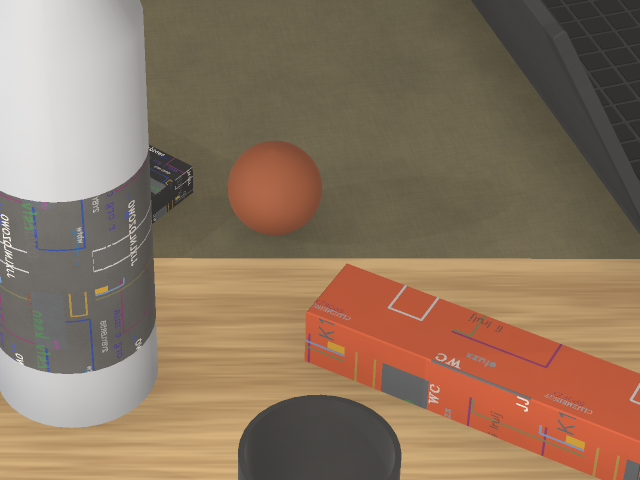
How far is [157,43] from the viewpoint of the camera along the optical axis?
1.306 metres

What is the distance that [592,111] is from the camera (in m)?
1.045

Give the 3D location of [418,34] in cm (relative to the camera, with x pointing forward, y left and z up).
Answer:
(132.1, -6.7, 14.0)

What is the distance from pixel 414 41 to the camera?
1.315 metres

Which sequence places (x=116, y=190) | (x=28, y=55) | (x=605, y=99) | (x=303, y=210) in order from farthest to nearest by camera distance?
1. (x=605, y=99)
2. (x=303, y=210)
3. (x=116, y=190)
4. (x=28, y=55)

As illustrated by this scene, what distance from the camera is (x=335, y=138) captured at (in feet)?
4.037

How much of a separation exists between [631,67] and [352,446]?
17.48 inches

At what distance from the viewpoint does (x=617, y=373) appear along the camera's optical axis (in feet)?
3.342

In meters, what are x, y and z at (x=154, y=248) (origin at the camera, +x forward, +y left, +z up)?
(1.145, 0.098, -0.005)

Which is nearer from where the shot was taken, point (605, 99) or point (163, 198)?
point (163, 198)

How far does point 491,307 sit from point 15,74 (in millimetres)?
348

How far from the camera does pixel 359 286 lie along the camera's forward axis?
1.066 metres

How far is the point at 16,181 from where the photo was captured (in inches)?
36.47

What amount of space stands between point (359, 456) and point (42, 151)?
8.28 inches

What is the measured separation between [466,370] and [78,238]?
0.218 meters

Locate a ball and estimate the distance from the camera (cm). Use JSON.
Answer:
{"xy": [274, 187], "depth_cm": 111.8}

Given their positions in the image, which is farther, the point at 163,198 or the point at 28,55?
the point at 163,198

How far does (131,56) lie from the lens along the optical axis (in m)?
0.906
